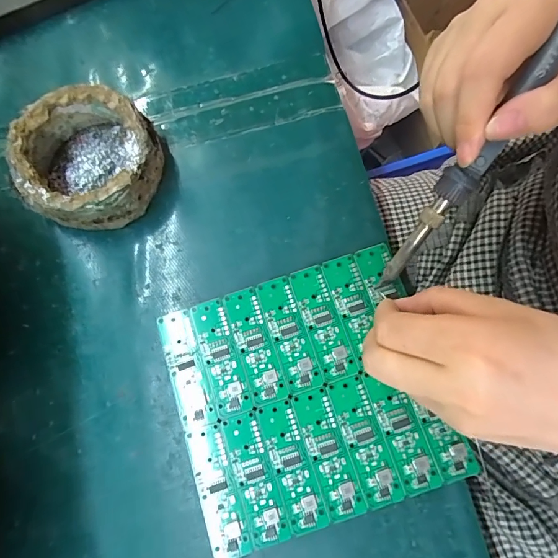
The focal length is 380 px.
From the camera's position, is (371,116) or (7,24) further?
(371,116)

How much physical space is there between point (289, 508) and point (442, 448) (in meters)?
0.09

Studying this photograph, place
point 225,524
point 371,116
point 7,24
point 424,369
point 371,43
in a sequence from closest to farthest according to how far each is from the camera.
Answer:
1. point 424,369
2. point 225,524
3. point 7,24
4. point 371,116
5. point 371,43

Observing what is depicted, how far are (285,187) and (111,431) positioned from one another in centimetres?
19.1

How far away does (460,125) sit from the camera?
0.18 meters

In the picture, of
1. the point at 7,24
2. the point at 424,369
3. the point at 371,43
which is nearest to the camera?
the point at 424,369

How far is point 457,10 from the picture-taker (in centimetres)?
85.6

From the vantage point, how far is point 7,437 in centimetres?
23.2

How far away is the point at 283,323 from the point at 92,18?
28.2cm

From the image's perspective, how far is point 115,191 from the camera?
0.22 m

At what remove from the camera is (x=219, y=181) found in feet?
0.85

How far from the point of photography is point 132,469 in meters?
0.23

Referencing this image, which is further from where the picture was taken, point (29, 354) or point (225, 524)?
point (29, 354)

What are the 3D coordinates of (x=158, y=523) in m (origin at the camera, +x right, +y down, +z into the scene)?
(-0.069, 0.140, 0.221)

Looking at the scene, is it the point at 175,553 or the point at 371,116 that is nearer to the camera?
the point at 175,553

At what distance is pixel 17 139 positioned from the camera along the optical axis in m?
0.22

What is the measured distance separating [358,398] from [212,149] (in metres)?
0.19

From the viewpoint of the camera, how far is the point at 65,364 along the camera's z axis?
240 mm

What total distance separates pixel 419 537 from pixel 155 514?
0.15m

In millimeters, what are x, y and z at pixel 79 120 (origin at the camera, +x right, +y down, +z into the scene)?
(-140, -111, 258)

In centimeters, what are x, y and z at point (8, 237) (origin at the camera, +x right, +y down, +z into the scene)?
(-18.6, -2.9, 25.6)

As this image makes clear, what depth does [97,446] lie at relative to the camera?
9.08 inches

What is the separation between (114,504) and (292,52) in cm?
32.4
